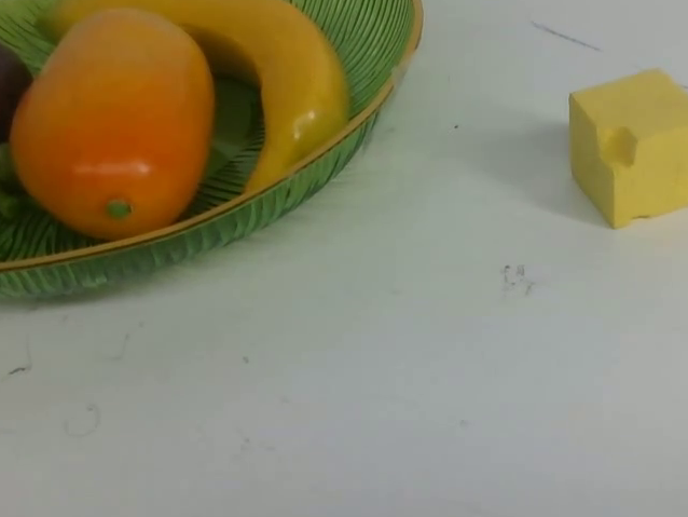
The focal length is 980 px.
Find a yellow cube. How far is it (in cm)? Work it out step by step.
Location: (640, 147)
Edges: (621, 78), (661, 215)
Size in pixels = √((661 − 621)² + (215 − 78)²) = 143 px
Actual size ≈ 4.7 cm
Depth = focal length × actual size / size in pixels = 980 × 4.7 / 143 = 32.2 cm
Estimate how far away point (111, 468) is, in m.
0.28
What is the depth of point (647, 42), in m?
0.41
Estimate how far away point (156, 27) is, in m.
0.35
